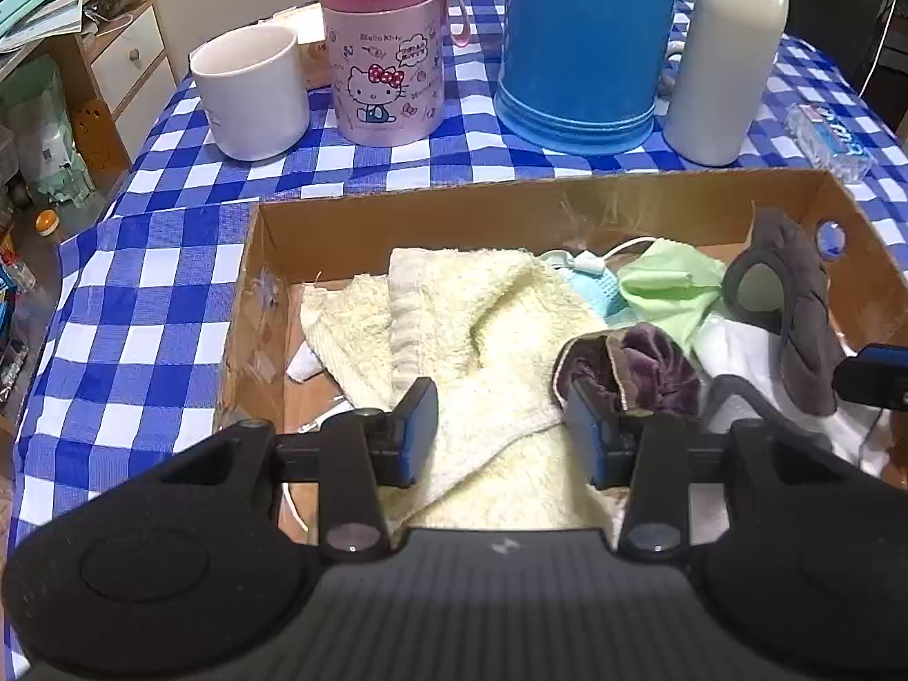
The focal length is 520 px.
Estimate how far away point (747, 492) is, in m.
0.068
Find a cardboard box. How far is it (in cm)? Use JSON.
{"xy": [450, 203], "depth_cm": 25.4}
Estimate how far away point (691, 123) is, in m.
0.361
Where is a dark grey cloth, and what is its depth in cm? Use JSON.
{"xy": [802, 310], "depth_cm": 20.9}
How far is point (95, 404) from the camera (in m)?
0.216
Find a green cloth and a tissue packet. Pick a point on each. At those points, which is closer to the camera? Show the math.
Green cloth: pixel (664, 279), depth ≈ 23.1 cm
Tissue packet: pixel (830, 141), depth ≈ 37.3 cm
Compare the depths: 23.1 < 37.3
Answer: green cloth
